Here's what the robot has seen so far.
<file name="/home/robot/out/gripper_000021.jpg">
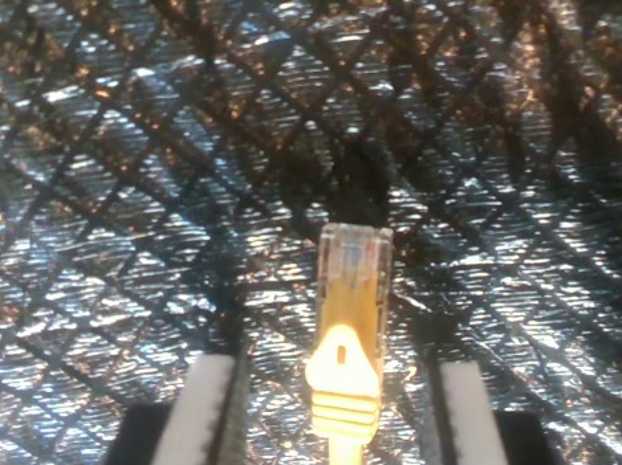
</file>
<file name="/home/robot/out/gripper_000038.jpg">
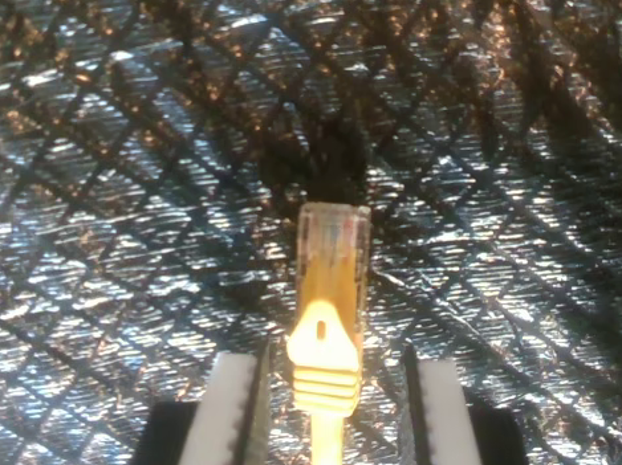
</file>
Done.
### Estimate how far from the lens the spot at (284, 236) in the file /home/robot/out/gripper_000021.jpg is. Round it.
14 centimeters.

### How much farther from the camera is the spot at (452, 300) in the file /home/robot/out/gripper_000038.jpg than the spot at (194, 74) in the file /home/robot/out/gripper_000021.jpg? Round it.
2 centimeters.

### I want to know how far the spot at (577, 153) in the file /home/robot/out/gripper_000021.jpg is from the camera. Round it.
14 centimeters.

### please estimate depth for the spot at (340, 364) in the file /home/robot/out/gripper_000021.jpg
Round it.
13 centimeters.

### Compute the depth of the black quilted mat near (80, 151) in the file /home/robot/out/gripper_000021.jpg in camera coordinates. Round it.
13 centimeters.

